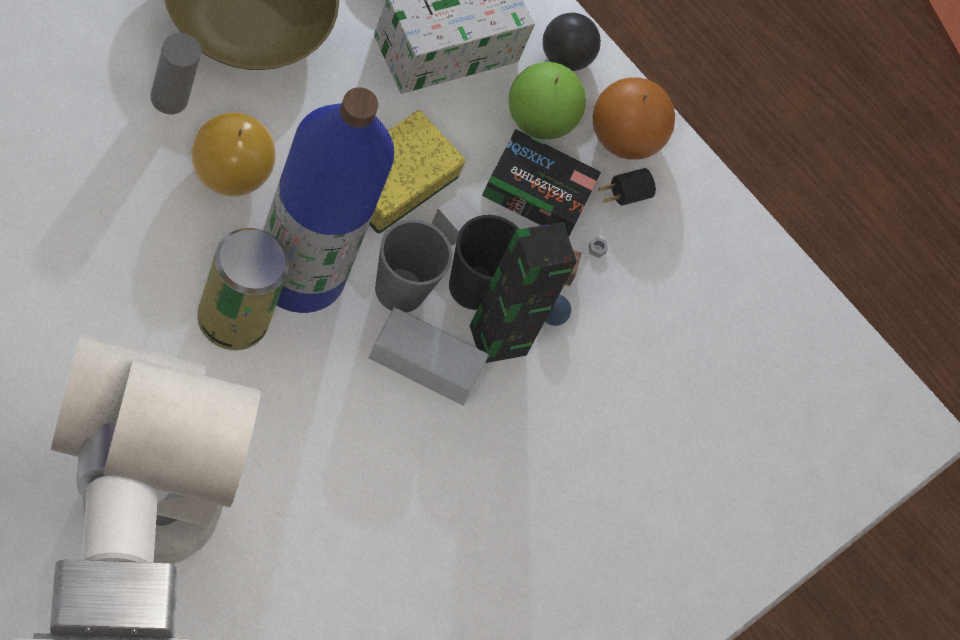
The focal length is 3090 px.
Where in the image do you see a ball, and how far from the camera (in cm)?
(559, 312), 286.9 cm

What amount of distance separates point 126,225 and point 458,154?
320 millimetres

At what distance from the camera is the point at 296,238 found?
2.73 metres

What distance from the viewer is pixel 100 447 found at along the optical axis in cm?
234.9

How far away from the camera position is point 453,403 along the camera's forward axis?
2834 mm

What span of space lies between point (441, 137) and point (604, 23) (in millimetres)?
1052

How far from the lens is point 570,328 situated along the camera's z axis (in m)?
2.90

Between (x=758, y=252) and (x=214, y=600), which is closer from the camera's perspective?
(x=214, y=600)

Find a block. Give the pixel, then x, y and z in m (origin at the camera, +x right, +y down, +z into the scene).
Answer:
[454,216], at (-0.024, -0.097, 2.887)

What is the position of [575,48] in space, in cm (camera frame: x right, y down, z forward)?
(9.2, -26.2, 297.6)

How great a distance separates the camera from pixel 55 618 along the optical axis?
90.13 inches

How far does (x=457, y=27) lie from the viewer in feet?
9.61

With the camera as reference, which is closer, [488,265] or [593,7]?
[488,265]

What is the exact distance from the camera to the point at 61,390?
2.75 metres

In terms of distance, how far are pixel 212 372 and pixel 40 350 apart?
0.15m

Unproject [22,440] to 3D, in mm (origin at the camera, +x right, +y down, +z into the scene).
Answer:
(-404, 106, 2726)

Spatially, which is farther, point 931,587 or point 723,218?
point 931,587

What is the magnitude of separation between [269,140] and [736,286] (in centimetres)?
47.2

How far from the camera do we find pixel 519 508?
2.80 metres
